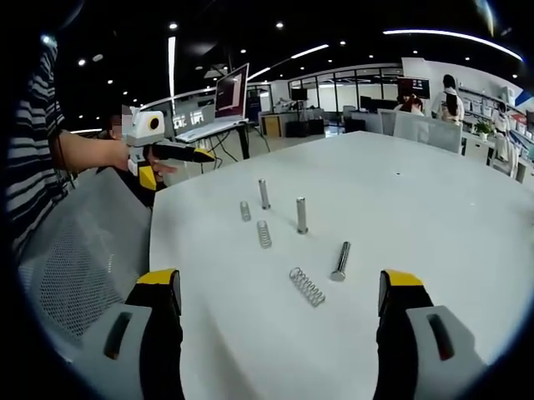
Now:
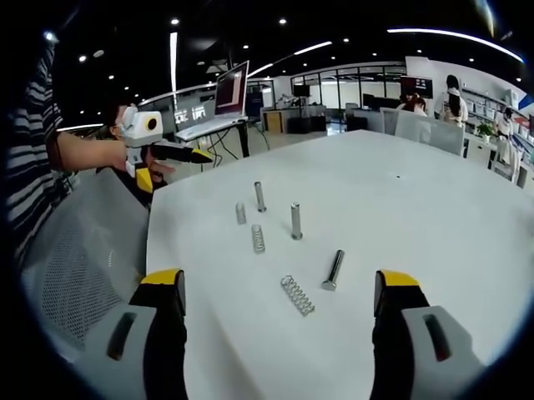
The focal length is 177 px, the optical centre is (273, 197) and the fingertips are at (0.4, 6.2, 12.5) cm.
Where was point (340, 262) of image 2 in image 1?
[347, 253]
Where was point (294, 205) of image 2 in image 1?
[300, 198]
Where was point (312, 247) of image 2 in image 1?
[318, 241]
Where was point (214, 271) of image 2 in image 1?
[219, 267]
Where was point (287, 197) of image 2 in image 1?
[291, 195]
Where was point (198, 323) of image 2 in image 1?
[195, 323]
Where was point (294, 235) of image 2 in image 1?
[299, 230]
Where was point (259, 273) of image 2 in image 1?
[265, 268]
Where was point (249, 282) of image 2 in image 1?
[257, 277]
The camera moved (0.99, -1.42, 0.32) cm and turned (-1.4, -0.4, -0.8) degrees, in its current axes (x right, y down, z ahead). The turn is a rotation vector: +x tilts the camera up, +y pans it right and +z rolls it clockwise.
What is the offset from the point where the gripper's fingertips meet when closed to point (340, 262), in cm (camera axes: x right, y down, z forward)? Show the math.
Match in image 1: (347, 253)
Lens distortion: small
Without the rotation = (347, 253) rotated by (1.4, 0.4, 0.8) degrees = (347, 249)
Shift in y = 249 − 262 = -13 px
Pixels from centre = 249 − 197 = 52 px
Depth = (focal length × move down − pixels from centre × move ahead) ÷ shift = (177 × (-1.42) − 52 × 0.32) ÷ (-13) = (-251.34 − 16.64) ÷ (-13) = -267.98 ÷ (-13) = 20.6 cm
Right of the camera ≈ 8.5 cm
Down from the camera ≈ 8.4 cm
Offset = (right, down, depth) − fingertips = (8.5, 8.4, 20.6) − (0.4, 6.2, 12.5) = (8.1, 2.2, 8.1) cm
Between the fingers? no
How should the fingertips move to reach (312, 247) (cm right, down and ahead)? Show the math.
Match in image 1: (318, 241)
Lens distortion: too large to triangulate
Depth ≈ 24.1 cm
Right of the camera ≈ 5.5 cm
Down from the camera ≈ 7.2 cm
Offset = (right, down, depth) − fingertips = (5.5, 7.2, 24.1) − (0.4, 6.2, 12.5) = (5.1, 1.0, 11.6) cm
Between the fingers? no
